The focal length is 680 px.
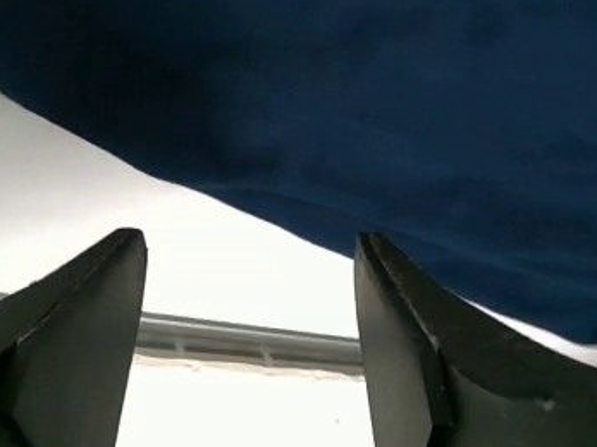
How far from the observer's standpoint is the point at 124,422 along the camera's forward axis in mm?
343

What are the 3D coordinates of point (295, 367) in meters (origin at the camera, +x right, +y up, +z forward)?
(-0.002, -0.073, 0.352)

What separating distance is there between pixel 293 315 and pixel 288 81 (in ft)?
0.484

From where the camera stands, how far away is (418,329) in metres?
0.091

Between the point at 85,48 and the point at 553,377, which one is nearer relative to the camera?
the point at 553,377

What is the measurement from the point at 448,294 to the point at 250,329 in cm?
21.8

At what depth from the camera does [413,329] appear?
3.60 inches

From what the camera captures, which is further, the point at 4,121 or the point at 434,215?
the point at 434,215

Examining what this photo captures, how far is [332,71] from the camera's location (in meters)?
0.196

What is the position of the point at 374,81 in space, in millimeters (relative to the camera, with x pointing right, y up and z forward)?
(23, 43, 203)

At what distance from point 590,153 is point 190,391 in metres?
0.213

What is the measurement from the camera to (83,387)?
107 mm

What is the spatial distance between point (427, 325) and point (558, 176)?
20.7 centimetres

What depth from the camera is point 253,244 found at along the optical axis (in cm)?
25.9

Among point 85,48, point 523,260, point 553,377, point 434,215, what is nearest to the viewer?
point 553,377

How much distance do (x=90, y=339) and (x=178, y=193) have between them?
0.381ft

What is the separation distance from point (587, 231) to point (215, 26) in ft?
0.713

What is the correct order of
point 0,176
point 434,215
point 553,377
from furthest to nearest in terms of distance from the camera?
1. point 434,215
2. point 0,176
3. point 553,377

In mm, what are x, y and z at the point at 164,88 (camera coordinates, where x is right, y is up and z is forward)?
(-37, 38, 184)

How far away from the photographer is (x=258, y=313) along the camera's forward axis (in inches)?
12.01

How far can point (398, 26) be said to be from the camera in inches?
7.40

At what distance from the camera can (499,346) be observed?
85 mm
